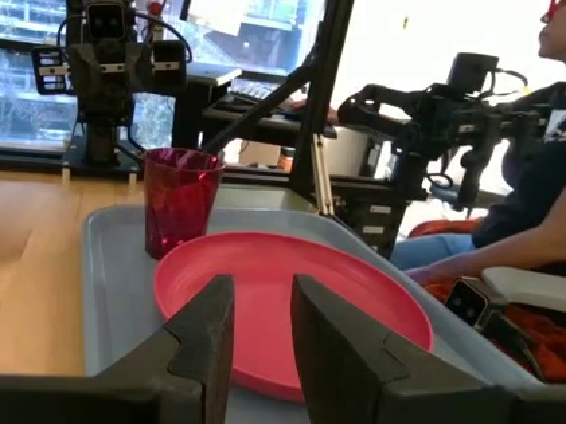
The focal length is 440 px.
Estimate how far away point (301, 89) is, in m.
0.80
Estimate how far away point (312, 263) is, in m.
0.48
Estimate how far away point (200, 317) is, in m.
0.08
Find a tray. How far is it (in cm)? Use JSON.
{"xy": [123, 320], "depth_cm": 37.1}
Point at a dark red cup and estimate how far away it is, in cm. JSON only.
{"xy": [182, 171], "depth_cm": 43.1}
